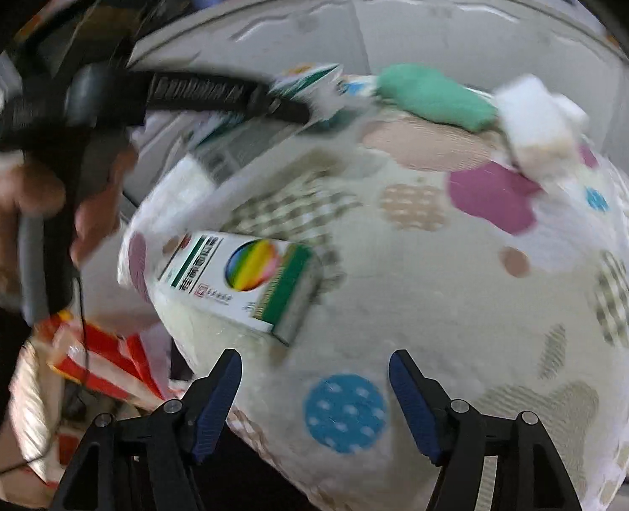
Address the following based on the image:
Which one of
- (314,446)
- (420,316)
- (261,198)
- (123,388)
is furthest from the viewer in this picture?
(123,388)

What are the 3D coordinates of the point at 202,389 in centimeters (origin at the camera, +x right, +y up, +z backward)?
(-4.0, -4.6, -7.6)

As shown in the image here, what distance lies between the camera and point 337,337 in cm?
12.9

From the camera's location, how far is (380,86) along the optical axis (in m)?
0.218

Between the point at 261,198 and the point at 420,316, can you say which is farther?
the point at 261,198

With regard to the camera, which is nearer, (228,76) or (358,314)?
(228,76)

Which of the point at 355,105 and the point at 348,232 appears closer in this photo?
the point at 348,232

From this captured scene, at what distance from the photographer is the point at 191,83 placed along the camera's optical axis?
0.071m

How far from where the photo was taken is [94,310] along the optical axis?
1.388ft

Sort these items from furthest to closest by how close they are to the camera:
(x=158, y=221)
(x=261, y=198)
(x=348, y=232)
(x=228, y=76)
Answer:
(x=158, y=221) → (x=261, y=198) → (x=348, y=232) → (x=228, y=76)

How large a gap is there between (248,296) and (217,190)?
0.522 ft

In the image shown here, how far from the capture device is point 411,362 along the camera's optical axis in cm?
9.3

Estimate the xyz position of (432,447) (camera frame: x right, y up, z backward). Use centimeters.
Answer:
(3.6, -5.5, -5.5)

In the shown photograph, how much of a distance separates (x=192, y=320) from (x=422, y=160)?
20.9 cm

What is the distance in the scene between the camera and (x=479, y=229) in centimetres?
14.0

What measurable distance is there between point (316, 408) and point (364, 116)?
0.262 m

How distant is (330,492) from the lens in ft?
0.275

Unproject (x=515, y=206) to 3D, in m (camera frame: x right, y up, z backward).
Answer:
(0.140, 0.039, -0.140)

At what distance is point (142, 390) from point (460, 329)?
732 millimetres

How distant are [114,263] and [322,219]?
51.1 centimetres

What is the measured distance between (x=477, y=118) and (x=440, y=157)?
0.195ft

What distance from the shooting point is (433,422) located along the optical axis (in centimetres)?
6.1

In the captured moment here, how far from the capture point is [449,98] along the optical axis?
17.9 cm
